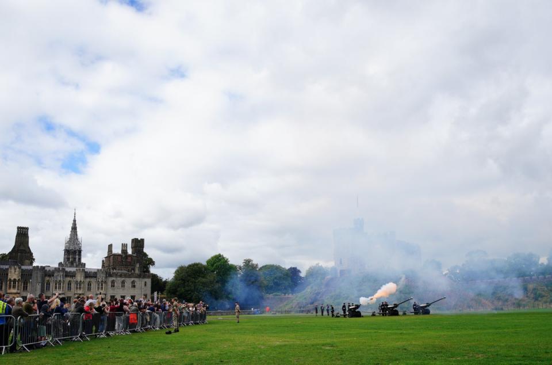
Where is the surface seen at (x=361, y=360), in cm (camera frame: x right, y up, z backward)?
(235, -487, -1277)

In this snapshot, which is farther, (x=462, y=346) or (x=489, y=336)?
(x=489, y=336)

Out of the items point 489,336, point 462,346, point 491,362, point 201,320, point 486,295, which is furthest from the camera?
point 486,295

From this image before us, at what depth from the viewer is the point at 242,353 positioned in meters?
15.0

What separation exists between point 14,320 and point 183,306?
2530cm

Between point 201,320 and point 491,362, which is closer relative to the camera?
point 491,362

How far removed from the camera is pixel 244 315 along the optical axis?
76500mm

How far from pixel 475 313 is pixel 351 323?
72.2 ft

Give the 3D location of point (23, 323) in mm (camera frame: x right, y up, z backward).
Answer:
(-8944, -5007, -16562)

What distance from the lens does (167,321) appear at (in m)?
33.9

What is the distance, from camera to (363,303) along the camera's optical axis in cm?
6912

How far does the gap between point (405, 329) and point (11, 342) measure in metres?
19.2

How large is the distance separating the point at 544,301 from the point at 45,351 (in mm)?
75542

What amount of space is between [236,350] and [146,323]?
15.7 metres

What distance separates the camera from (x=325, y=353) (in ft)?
48.8

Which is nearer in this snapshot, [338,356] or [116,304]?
[338,356]

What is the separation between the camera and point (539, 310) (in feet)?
192

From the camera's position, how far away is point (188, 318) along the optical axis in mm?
38406

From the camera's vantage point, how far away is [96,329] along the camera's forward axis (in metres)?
23.2

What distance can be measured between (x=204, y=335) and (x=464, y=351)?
1389 cm

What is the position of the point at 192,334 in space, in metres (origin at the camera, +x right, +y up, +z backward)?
(-4.58, -8.36, -25.75)

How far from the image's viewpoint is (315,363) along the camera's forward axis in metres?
12.5

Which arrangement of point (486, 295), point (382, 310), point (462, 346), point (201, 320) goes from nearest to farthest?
point (462, 346) → point (201, 320) → point (382, 310) → point (486, 295)
